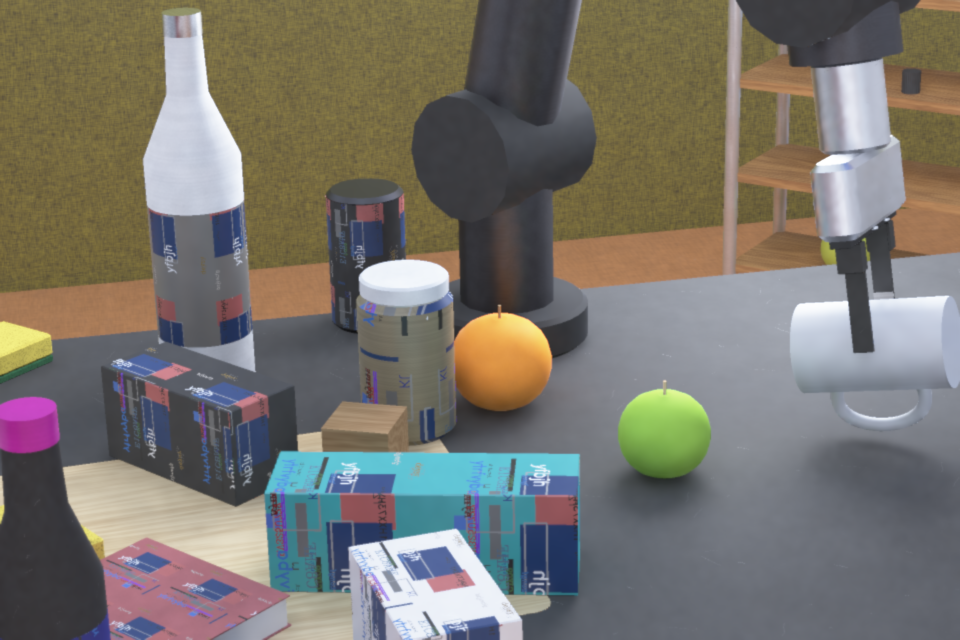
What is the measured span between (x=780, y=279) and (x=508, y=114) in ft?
1.21

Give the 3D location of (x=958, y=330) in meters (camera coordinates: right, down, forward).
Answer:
(0.348, 0.008, 1.456)

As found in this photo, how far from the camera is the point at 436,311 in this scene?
1464 mm

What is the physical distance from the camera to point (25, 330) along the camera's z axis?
1.67 m

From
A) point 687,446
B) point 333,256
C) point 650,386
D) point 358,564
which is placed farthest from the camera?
point 333,256

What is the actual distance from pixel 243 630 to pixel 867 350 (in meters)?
0.50

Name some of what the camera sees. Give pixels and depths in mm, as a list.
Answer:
- bottle [197,209]: 1547 mm
- box [198,420]: 1406 mm

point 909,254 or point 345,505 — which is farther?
point 909,254

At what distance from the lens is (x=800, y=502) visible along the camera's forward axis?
1.40 m

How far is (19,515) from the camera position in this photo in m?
1.00

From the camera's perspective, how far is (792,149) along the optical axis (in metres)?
3.14

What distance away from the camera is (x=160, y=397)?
56.23 inches

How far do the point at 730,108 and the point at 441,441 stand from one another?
1.59 metres

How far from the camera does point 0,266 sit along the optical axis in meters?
3.92

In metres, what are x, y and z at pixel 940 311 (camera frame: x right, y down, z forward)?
(0.326, -0.006, 1.415)

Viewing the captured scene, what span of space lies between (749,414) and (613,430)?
0.358 feet

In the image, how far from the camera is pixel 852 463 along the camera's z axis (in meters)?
1.45

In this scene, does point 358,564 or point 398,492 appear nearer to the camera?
point 358,564
